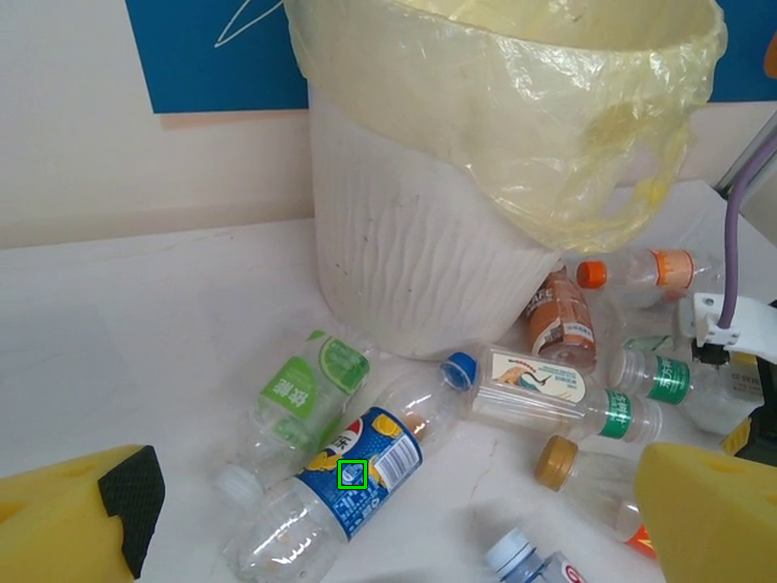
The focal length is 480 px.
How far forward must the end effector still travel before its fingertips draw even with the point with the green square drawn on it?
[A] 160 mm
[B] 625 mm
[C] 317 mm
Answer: A
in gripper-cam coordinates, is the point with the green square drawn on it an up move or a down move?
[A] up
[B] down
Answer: B
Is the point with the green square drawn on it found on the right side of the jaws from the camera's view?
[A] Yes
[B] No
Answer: B
